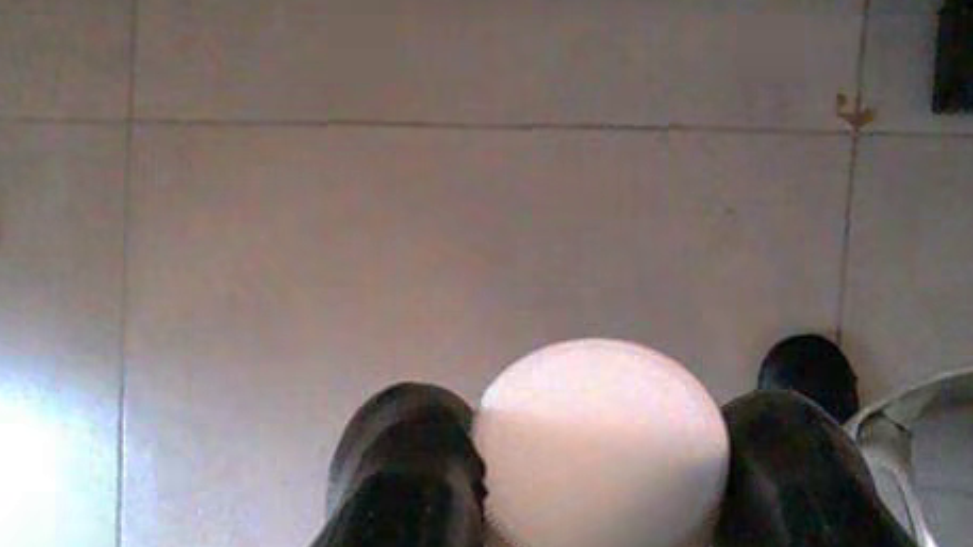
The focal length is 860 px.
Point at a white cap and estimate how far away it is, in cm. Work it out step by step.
Location: (601, 437)
Edges: (486, 473), (724, 473)
Span in pixels = 724 - 486 = 238 px
Real span ≈ 2.4 cm
Distance from the camera = focal length × real span / span in pixels = 860 × 2.4 / 238 = 8.7 cm
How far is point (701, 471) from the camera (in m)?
0.087
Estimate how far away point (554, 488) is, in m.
0.087
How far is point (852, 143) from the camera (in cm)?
59.7
